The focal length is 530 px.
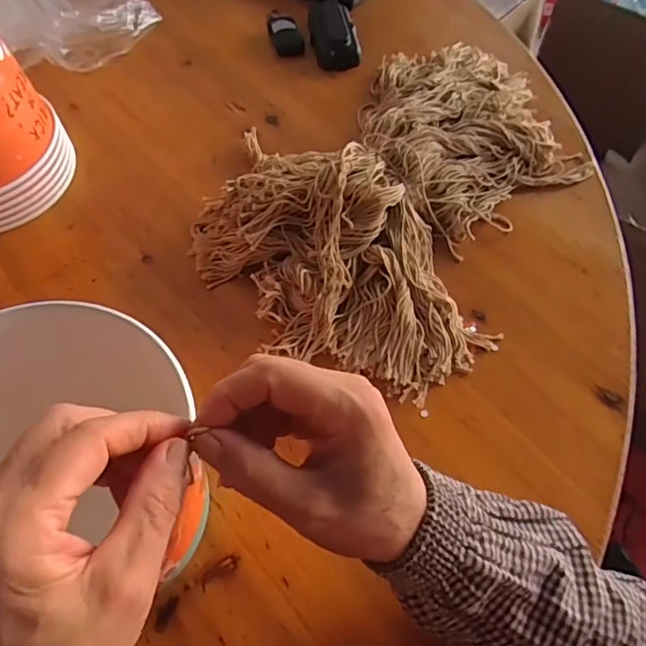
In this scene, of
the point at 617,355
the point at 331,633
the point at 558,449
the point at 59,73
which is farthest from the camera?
the point at 59,73

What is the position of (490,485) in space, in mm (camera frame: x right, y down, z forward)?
(121, 117, 381)

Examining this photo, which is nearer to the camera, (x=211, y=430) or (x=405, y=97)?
(x=211, y=430)

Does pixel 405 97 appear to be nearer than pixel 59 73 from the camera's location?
Yes

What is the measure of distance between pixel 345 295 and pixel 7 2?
546 millimetres

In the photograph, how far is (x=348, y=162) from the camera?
437 millimetres

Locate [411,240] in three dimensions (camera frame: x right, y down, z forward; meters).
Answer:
(0.076, -0.071, 0.452)

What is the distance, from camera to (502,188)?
1.662 feet

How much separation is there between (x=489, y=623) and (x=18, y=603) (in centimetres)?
20.8

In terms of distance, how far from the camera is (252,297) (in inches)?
17.91

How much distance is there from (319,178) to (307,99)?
207 mm

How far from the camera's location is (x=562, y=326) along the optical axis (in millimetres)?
440

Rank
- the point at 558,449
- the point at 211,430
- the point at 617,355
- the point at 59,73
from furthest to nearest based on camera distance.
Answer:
the point at 59,73, the point at 617,355, the point at 558,449, the point at 211,430

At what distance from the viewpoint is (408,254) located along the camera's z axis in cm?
44.5

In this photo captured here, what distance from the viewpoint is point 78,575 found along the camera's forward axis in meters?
0.171

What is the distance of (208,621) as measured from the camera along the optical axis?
331 millimetres

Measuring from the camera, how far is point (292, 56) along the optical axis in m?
0.626

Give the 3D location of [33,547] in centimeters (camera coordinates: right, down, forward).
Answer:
(-8.9, 6.9, 16.2)

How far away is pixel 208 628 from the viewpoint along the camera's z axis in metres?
0.329

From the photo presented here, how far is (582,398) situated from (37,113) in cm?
51.8

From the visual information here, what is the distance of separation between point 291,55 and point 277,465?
22.02 inches

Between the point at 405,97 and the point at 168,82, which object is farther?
the point at 168,82

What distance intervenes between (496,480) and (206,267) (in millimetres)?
292
